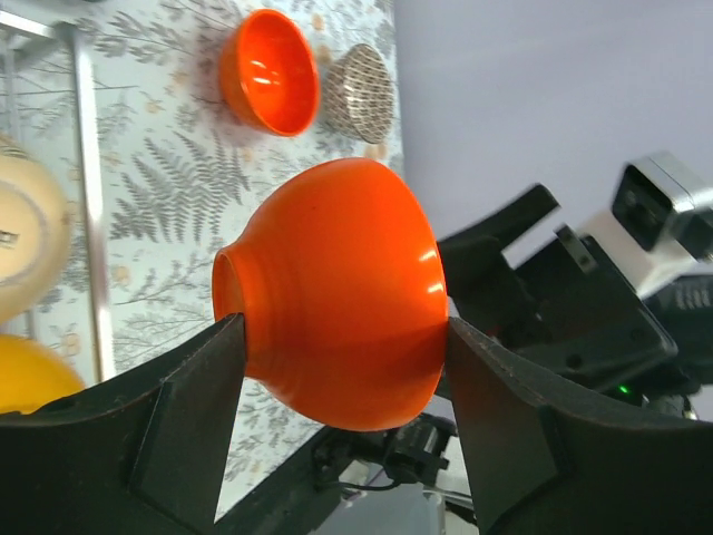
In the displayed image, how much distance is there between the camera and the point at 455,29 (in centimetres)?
69.8

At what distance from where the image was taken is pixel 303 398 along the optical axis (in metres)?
0.147

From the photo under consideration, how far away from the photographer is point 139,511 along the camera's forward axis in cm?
7.4

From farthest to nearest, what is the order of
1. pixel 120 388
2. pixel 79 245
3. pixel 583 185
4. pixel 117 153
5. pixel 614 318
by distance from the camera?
pixel 583 185 > pixel 117 153 > pixel 79 245 > pixel 614 318 > pixel 120 388

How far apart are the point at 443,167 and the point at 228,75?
18.63 inches

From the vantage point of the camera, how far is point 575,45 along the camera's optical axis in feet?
2.041

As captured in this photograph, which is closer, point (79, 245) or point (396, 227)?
point (396, 227)

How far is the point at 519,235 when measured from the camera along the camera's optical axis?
290mm

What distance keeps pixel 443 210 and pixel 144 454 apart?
74.9 centimetres

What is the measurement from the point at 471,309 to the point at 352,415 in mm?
183

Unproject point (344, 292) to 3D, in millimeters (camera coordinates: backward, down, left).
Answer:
(-137, 7, 1)

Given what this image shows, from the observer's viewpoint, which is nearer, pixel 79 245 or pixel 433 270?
pixel 433 270

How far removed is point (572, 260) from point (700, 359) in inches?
4.35

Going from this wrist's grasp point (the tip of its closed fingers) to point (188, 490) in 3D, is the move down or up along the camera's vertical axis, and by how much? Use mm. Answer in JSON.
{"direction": "down", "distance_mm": 30}

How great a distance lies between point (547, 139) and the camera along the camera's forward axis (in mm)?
670

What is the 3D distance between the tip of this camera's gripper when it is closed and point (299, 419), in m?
0.431

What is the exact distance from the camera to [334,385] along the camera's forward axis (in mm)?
141

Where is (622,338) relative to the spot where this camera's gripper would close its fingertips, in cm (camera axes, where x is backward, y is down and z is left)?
(-7.0, 1.6, -14.1)

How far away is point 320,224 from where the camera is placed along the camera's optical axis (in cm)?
14.3

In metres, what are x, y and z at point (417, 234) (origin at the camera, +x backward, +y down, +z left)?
(-0.140, -0.012, -0.022)

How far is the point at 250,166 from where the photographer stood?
1.490ft

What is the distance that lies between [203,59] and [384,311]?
36.6 centimetres

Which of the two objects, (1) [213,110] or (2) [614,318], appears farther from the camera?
(1) [213,110]

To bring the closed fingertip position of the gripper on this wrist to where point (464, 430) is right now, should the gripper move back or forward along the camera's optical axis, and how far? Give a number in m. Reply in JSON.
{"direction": "back", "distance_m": 0.032}

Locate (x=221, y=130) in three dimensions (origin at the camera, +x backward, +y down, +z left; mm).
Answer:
(-421, -136, 122)

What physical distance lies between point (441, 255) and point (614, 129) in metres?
0.508

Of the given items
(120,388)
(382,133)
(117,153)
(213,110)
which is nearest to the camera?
(120,388)
